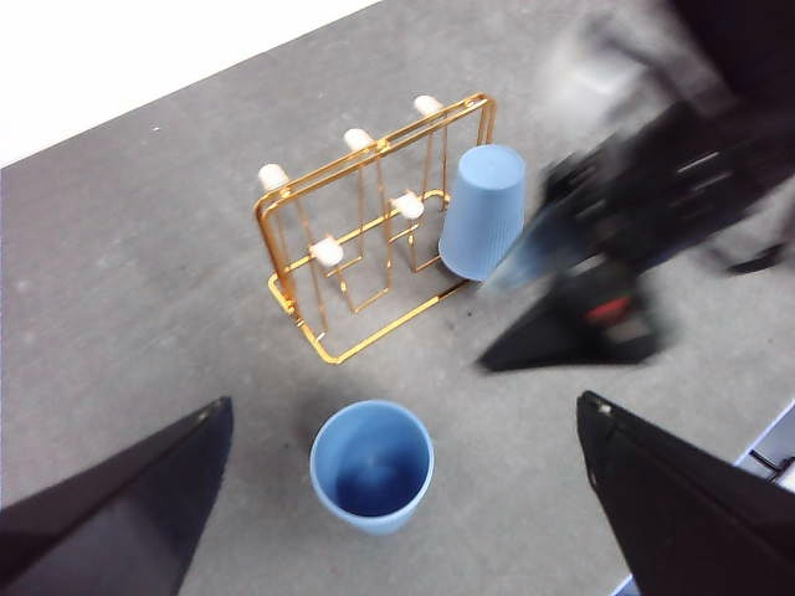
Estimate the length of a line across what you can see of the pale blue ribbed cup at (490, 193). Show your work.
Physical span: about 13.0 cm
Endpoints: (469, 279), (503, 145)
Span in pixels = sqrt((503 - 469)^2 + (279 - 145)^2) = 138 px
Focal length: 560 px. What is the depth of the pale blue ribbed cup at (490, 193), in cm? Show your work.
Depth = focal length * physical span / span in pixels = 560 * 13.0 / 138 = 52.8 cm
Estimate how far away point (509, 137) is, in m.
0.72
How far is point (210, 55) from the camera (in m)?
0.78
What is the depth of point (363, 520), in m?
0.35
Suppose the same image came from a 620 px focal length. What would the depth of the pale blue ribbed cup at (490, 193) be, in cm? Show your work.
Depth = focal length * physical span / span in pixels = 620 * 13.0 / 138 = 58.4 cm
